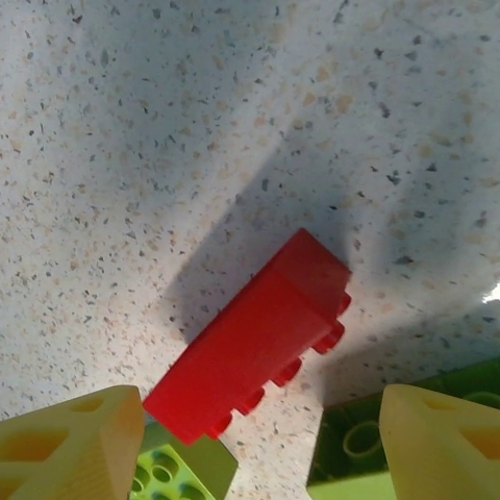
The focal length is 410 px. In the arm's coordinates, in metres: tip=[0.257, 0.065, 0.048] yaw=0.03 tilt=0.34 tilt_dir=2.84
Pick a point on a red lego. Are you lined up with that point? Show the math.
Red lego: pixel (284, 313)
Going straight down, the gripper lands at: (271, 383)
Error right in the image ≈ 0.003 m
Error up in the image ≈ 0.020 m
Image right, in the arm's axes = (cos(yaw), sin(yaw)) = (cos(0.03), sin(0.03)) = (1.000, 0.030)
Image up, in the arm's axes = (-sin(yaw), cos(yaw)) = (-0.030, 1.000)
Move = error right × image right + error up × image up = 0.003 × (1.000, 0.030) + 0.020 × (-0.030, 1.000) = (0.002, 0.020) m
Target = tip + move = (0.257, 0.065) + (0.002, 0.020) = (0.259, 0.085) m
Length of the move = √(0.002² + 0.020²) = 0.02010 m
Lined up (within 0.02 m)? 0.02010 ≥ 0.02, so no
